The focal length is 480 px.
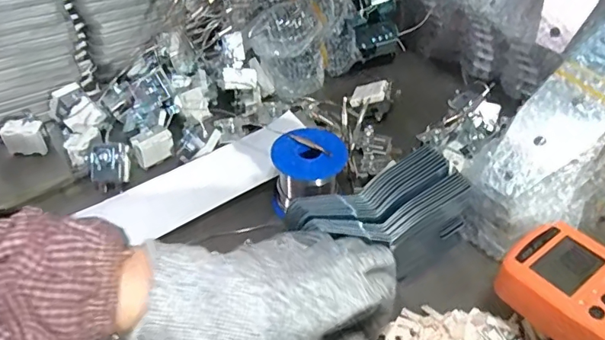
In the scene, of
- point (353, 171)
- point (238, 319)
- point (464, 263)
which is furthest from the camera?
point (353, 171)

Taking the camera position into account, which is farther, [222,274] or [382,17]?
[382,17]

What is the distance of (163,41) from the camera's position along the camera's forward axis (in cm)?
50.9

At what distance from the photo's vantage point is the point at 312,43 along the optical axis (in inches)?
21.88

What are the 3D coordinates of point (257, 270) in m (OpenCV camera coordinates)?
(-0.027, 0.059, 0.285)

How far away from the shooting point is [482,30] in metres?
0.556

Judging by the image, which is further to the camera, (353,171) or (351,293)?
(353,171)

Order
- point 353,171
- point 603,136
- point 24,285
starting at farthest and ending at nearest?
point 353,171 → point 603,136 → point 24,285

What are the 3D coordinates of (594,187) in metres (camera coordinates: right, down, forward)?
(0.229, 0.014, 0.379)

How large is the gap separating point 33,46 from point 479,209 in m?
0.457

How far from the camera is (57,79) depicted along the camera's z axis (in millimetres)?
516

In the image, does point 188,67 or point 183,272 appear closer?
point 183,272

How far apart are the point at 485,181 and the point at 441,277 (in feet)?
0.272

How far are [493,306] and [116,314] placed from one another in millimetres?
260

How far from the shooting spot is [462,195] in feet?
1.213

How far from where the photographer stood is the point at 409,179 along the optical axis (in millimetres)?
378

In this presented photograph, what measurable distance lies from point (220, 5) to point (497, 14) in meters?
0.304

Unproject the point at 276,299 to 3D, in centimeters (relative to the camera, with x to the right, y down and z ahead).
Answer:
(-1.5, 7.4, 27.6)

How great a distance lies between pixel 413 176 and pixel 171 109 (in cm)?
26.3

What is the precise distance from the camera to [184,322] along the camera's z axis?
0.258 m

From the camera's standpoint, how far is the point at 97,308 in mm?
247

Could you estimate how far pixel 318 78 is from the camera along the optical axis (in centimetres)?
58.0

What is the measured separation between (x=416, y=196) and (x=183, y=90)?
27.6 centimetres
